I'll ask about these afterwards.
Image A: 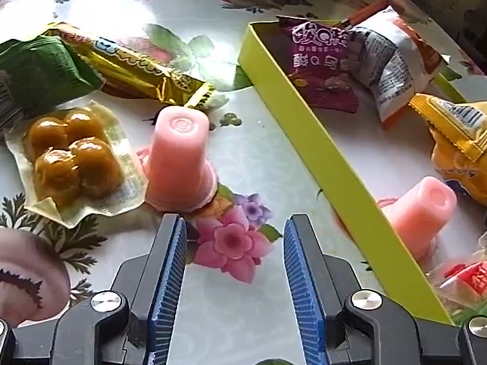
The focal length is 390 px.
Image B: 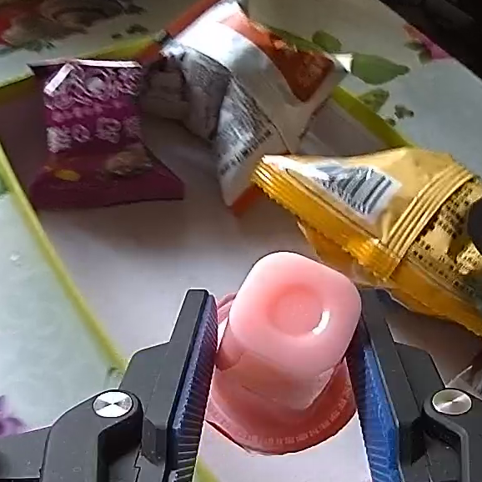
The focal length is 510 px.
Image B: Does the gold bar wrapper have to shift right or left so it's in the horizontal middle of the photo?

left

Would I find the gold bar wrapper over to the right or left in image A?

left

